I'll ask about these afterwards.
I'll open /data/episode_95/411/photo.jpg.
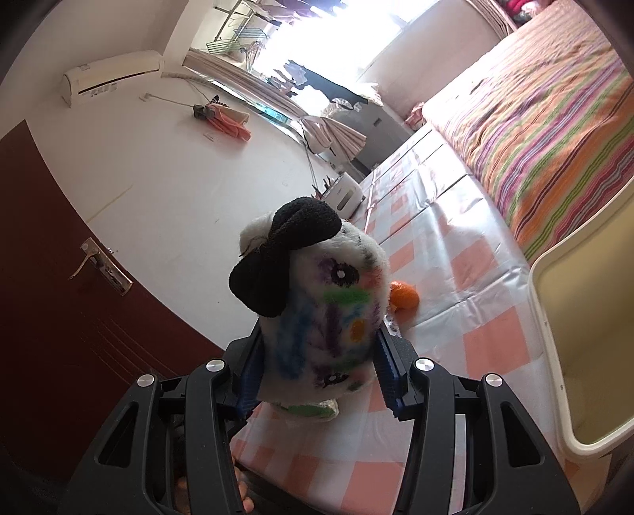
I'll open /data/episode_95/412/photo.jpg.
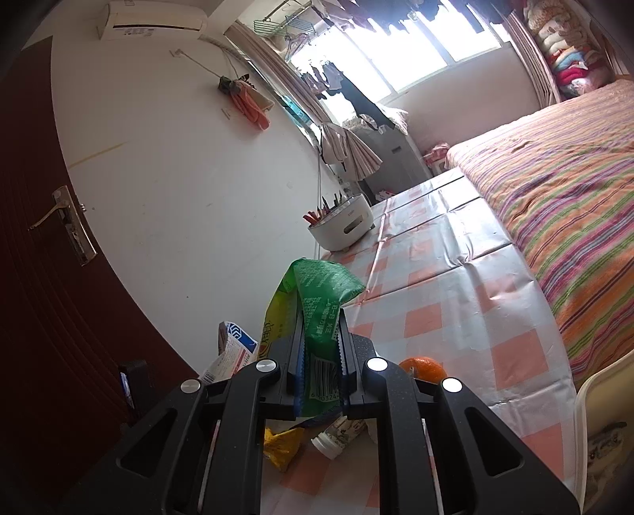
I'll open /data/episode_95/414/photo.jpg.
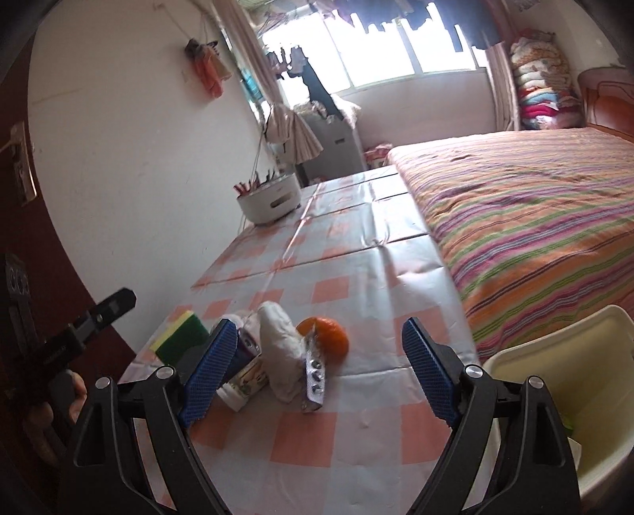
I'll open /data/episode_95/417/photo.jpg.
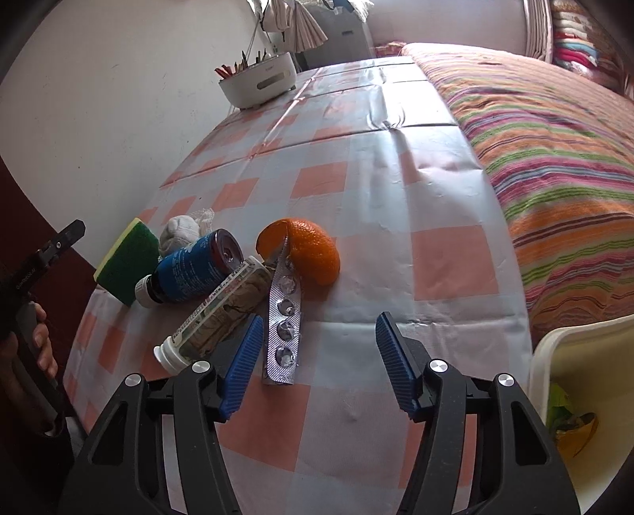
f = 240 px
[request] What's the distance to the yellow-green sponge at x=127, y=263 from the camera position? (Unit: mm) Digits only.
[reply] 214
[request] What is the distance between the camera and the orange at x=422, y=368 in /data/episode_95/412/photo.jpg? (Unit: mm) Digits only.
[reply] 207
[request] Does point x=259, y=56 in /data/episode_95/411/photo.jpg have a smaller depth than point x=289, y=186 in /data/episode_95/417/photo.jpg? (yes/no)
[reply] No.
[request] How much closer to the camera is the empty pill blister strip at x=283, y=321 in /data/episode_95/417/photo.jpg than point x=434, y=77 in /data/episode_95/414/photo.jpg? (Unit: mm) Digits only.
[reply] 1737
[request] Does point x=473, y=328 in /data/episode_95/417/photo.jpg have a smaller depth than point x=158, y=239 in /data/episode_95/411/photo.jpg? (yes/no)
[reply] Yes.
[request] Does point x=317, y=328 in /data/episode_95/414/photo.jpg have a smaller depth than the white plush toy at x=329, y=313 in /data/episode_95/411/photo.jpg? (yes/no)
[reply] No.
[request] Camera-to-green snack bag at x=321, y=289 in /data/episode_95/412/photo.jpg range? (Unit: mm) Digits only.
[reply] 131
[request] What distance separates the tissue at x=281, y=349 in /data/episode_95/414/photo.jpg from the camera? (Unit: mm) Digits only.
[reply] 220
